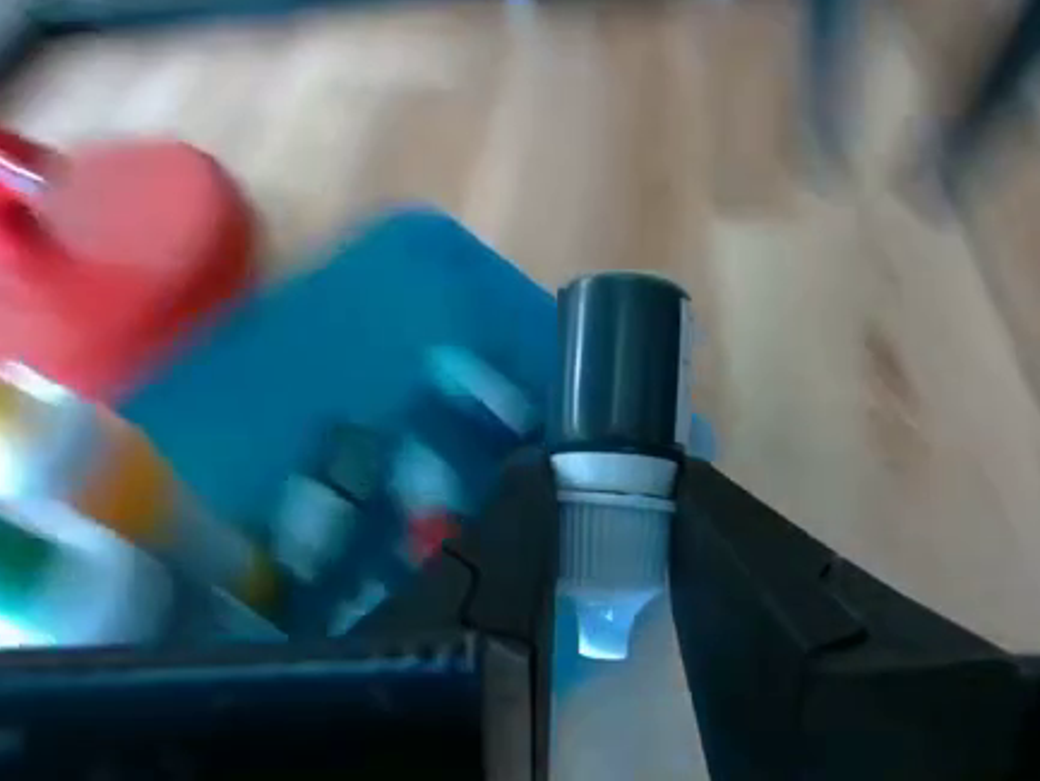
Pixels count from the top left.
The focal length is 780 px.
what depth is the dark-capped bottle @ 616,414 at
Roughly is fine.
0.10 metres.

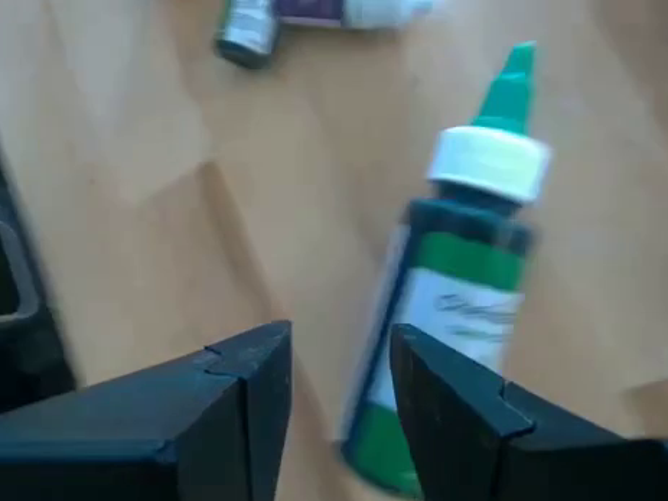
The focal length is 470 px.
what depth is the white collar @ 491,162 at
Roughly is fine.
0.11 metres.

